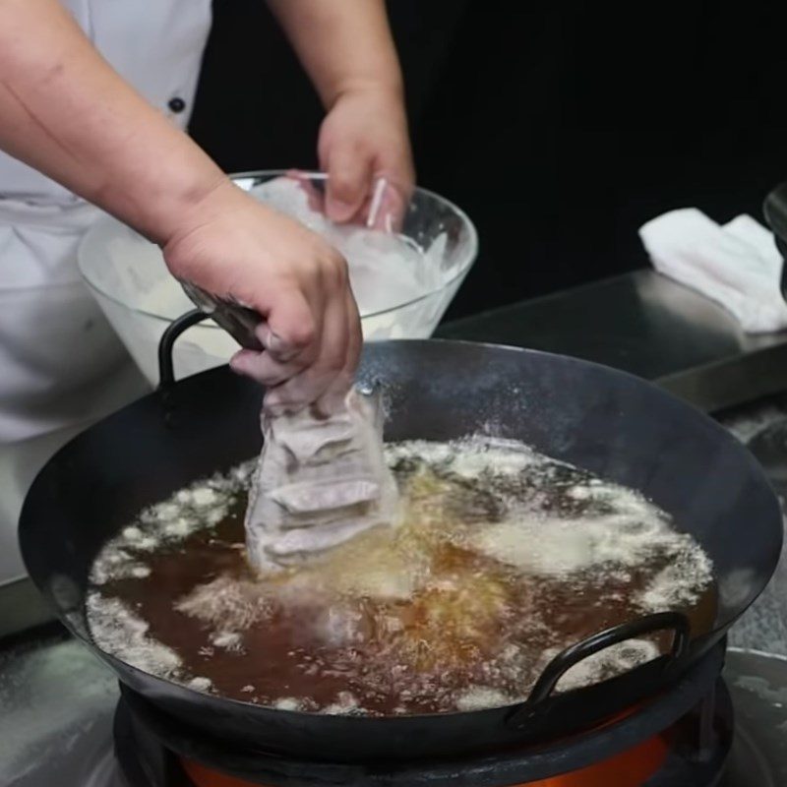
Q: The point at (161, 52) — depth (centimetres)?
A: 149.7
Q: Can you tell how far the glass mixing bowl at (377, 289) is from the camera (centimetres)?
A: 142.8
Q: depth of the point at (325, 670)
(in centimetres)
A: 105.8
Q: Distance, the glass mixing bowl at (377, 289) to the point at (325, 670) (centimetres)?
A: 43.1
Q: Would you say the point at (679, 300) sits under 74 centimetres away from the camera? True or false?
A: false
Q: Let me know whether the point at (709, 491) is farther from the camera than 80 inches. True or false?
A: false
